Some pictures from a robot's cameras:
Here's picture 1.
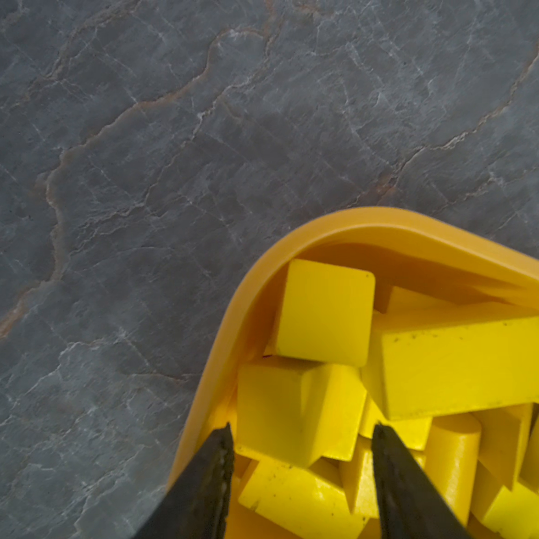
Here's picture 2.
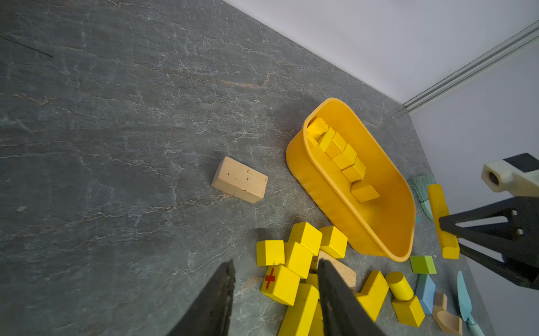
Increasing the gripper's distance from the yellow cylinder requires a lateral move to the left.
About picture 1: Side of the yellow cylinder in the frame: right.
